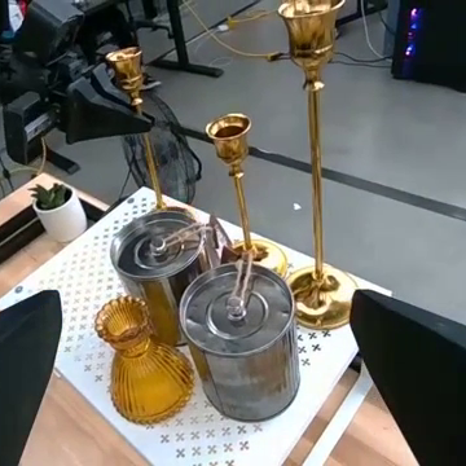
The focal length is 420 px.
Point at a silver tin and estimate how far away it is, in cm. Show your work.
Position in the image: (242, 348)
Opposite edges: (190, 347), (295, 338)
Span in the image = sqrt((295 - 190)^2 + (347 - 338)^2) = 105 px
True span: about 6.6 cm
Distance from the camera = focal length * true span / span in the image = 420 * 6.6 / 105 = 26.4 cm
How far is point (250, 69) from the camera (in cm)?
316.0
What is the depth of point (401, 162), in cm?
200.9
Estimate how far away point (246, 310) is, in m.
0.274
